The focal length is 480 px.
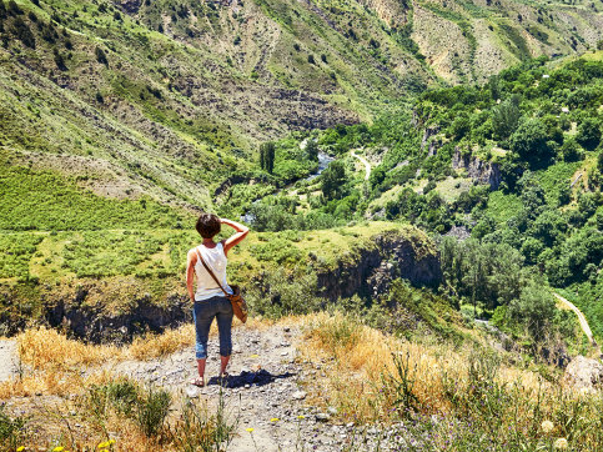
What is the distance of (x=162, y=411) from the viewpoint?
7028mm

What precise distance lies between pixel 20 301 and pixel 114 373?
2798cm

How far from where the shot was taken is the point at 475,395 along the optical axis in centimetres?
710

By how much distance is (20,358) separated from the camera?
10564mm

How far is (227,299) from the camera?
9.07 m

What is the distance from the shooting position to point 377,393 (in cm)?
771

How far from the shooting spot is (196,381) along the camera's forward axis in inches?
358

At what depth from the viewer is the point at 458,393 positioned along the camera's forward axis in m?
7.17

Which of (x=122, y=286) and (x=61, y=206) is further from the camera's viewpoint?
(x=61, y=206)

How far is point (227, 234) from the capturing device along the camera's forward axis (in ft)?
209

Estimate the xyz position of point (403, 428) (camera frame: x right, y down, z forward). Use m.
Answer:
(1.50, 2.97, 6.96)

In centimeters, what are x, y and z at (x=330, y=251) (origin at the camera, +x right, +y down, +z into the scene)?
(287, 253, 4707)

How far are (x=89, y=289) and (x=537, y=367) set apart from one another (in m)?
33.2

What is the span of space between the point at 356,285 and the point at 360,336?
38341 millimetres

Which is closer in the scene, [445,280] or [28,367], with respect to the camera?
[28,367]

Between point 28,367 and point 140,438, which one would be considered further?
point 28,367

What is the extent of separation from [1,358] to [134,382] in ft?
16.6

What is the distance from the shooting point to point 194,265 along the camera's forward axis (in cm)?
887

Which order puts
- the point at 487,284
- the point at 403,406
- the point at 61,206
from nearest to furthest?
the point at 403,406 < the point at 61,206 < the point at 487,284

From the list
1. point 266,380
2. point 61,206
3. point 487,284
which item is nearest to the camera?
point 266,380

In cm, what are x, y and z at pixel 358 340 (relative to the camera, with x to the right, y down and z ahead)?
(128, 253, 1055)

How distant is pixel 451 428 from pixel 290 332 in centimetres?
666

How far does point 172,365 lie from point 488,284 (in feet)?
235
